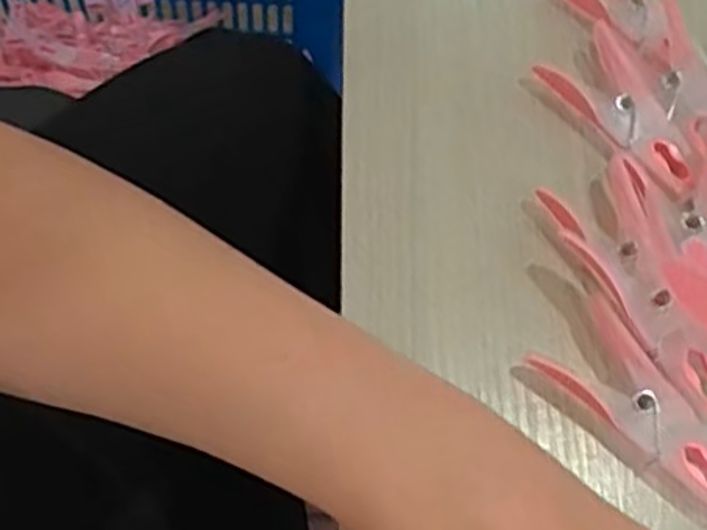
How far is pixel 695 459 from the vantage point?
284 mm

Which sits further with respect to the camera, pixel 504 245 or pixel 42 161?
pixel 504 245

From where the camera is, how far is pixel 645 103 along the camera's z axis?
35.3 cm

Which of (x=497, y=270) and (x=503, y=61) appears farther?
(x=503, y=61)

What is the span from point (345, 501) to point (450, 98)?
0.20 m

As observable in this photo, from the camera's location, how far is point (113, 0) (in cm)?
101.6

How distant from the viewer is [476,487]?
0.702 ft

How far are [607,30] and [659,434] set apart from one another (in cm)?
17.9

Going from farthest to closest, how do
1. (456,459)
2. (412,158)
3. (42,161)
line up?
1. (412,158)
2. (42,161)
3. (456,459)

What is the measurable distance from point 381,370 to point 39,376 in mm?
110

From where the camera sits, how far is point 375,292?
32.4 cm

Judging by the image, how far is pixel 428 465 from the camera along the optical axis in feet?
0.71

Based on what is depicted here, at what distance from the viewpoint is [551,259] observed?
0.33 metres

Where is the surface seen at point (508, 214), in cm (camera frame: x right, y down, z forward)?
(5.9, -1.9, 33.9)

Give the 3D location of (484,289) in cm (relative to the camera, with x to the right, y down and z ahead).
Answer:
(4.8, 0.9, 32.0)

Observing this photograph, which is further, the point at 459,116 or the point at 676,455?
the point at 459,116

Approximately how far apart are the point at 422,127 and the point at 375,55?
1.77 inches

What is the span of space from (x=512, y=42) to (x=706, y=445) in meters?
0.19

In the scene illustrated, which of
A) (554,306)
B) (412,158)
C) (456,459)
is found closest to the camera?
(456,459)

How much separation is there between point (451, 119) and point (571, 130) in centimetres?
4.9

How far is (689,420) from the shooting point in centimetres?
28.7

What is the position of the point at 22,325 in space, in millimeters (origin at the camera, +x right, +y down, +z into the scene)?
(-99, 18, 259)

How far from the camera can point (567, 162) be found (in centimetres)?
35.2
